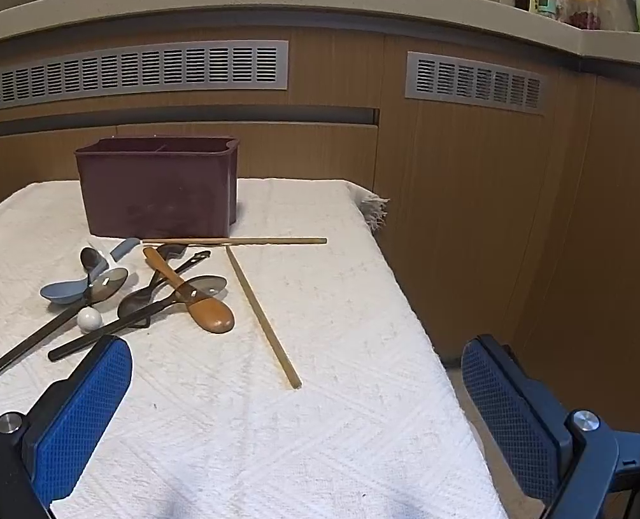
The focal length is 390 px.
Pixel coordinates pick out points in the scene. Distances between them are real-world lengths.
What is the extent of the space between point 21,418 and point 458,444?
0.226 meters

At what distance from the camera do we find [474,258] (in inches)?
29.90

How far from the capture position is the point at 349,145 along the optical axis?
624mm

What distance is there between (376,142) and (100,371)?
0.599m

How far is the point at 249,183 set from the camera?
1.982ft

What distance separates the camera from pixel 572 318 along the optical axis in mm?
683

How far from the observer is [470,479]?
190mm

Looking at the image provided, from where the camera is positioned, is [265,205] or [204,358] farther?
[265,205]

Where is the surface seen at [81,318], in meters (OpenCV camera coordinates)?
(-0.187, 0.051, 0.266)

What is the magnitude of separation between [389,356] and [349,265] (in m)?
0.136

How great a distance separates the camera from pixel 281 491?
7.19 inches

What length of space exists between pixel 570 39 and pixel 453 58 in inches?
9.96

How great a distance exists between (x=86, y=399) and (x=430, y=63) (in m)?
0.648

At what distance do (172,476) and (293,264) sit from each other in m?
0.250

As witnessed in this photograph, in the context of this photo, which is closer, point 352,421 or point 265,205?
point 352,421

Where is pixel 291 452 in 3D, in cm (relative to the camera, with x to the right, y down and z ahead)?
(-1.5, 11.2, 20.7)

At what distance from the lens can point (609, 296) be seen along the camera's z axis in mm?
579

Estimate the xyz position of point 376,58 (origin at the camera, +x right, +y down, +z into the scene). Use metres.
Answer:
(0.093, -0.315, 0.557)

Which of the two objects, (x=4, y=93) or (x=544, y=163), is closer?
(x=4, y=93)

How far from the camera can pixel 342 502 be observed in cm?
17.9

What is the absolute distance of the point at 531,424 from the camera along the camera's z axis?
0.072m

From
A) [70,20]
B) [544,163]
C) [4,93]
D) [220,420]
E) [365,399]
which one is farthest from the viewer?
[544,163]

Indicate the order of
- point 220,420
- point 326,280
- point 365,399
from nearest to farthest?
point 220,420
point 365,399
point 326,280
